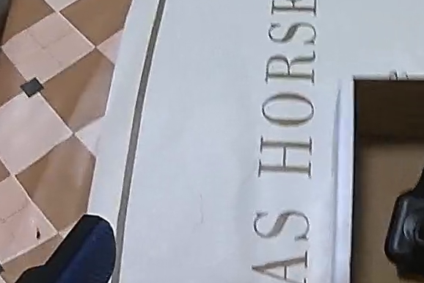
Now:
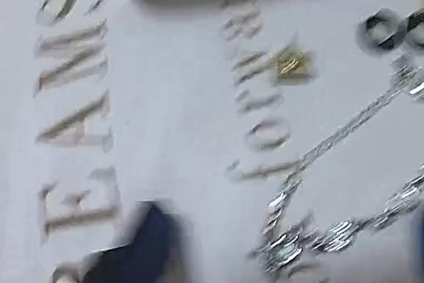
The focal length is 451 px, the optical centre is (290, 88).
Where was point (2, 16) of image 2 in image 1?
out of view
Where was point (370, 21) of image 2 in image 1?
out of view
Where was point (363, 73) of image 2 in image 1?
out of view
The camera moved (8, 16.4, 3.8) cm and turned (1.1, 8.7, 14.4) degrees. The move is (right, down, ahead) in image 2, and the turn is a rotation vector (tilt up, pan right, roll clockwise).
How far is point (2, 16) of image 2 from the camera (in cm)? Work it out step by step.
Same point in image 1: out of view, so can't triangulate
Estimated depth ≈ 15.7 cm
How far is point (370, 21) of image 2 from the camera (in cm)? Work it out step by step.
Same point in image 1: out of view, so can't triangulate
Estimated depth ≈ 15.3 cm
